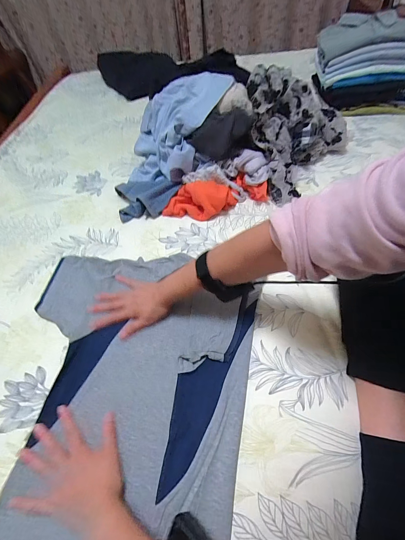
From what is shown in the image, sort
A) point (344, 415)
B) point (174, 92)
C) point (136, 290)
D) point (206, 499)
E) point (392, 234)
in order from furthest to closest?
point (174, 92) > point (136, 290) > point (344, 415) > point (206, 499) > point (392, 234)

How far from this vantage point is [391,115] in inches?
35.73

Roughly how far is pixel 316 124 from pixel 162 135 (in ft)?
1.375

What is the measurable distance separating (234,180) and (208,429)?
55.9cm

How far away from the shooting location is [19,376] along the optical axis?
0.453 metres

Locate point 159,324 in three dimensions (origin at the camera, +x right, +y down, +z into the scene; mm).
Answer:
(-81, 102, 489)

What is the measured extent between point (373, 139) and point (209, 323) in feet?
2.698

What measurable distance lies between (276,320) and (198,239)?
25.9cm

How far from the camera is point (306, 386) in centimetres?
41.2

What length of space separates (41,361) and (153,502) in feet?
0.971

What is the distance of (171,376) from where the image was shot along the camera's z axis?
0.431 metres

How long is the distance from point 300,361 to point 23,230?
2.398 ft

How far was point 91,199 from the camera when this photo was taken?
0.746 metres

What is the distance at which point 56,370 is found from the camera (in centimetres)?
45.4

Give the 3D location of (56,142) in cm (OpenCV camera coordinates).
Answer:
(-54.5, -47.7, 96.4)

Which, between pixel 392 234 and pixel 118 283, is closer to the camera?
pixel 392 234

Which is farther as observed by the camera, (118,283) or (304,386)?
(118,283)

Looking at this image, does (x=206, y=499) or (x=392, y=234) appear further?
(x=206, y=499)

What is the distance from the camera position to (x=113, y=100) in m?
1.158

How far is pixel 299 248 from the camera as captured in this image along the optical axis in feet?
0.927

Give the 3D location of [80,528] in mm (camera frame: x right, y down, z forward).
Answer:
(-155, 328, 328)

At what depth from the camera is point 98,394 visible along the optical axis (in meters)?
0.427

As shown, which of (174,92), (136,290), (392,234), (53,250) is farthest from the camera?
(174,92)
